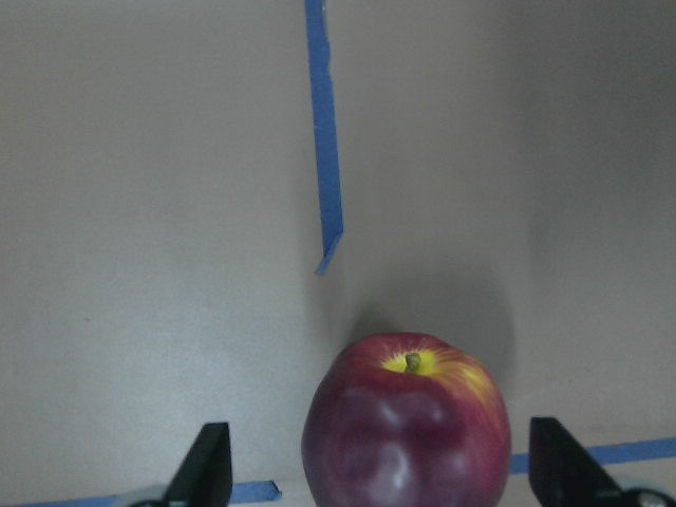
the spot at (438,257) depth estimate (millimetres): 223
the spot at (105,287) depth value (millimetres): 220
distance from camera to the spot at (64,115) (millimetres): 214
